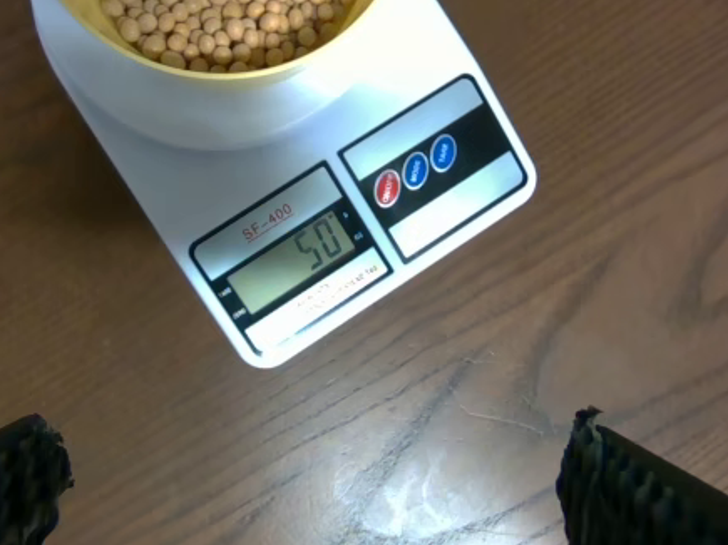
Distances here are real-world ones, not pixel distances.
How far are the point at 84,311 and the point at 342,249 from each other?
11.4cm

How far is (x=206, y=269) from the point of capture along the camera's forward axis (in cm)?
21.4

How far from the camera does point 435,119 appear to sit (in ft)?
0.757

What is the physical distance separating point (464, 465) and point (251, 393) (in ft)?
0.333

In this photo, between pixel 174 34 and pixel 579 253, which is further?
pixel 579 253

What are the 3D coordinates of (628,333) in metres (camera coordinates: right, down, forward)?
(0.123, 0.029, 0.265)

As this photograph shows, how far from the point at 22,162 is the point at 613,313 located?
0.904ft

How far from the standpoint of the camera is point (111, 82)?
18.9 cm

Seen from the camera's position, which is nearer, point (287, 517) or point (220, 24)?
point (220, 24)

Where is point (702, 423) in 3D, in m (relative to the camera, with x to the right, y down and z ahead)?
(0.159, 0.072, 0.270)

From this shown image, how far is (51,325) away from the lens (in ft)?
0.730

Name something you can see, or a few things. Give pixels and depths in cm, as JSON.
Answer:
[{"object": "scale", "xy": [449, 229], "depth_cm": 23.6}]

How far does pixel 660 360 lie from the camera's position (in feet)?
0.878

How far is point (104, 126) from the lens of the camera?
0.676ft

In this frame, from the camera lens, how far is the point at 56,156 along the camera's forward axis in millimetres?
225

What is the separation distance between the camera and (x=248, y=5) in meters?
0.188

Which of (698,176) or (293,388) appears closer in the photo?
(293,388)

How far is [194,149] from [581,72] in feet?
0.604
